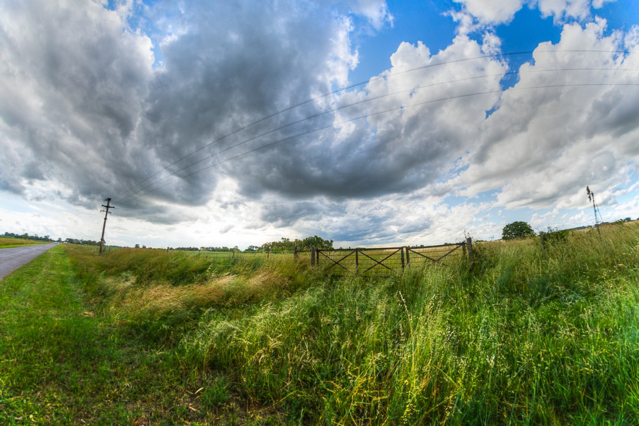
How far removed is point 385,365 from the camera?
10.1ft

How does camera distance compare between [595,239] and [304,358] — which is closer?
[304,358]

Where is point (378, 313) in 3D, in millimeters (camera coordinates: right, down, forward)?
(1086, 1857, 4266)

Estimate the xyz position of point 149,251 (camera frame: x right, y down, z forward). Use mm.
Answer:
(-14199, 3181, 19375)

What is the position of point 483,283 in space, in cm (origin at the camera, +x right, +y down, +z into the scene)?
(488, 210, 689)

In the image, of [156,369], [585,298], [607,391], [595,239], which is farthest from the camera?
[595,239]

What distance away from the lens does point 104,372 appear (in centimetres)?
372

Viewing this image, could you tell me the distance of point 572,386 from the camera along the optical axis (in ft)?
9.46

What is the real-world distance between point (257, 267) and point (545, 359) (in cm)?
1151

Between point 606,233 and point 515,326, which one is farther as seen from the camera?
point 606,233

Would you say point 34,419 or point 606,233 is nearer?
point 34,419

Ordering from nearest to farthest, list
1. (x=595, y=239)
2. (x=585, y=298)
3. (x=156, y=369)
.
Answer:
(x=156, y=369) → (x=585, y=298) → (x=595, y=239)

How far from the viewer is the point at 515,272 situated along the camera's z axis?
24.3 ft

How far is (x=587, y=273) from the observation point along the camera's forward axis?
641 centimetres

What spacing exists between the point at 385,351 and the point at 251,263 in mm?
11650

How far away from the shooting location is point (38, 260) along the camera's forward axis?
2045 cm

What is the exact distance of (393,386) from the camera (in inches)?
112

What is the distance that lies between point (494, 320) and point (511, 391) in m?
1.63

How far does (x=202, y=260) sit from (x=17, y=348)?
10.1 meters

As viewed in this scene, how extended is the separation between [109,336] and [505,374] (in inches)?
288

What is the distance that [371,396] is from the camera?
278 cm

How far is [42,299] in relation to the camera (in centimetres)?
759

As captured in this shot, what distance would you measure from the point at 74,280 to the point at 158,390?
47.8 feet
